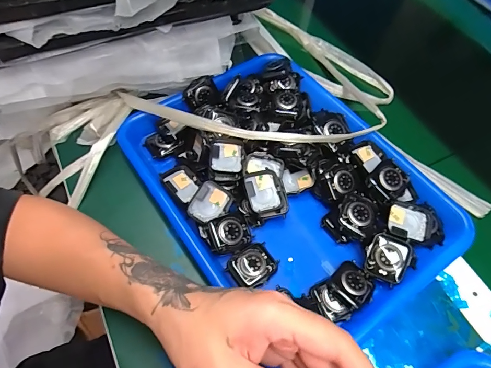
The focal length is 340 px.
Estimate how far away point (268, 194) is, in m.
0.342
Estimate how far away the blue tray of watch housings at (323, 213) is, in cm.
35.8
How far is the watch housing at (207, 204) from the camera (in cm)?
34.5
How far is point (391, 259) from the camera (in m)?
0.312
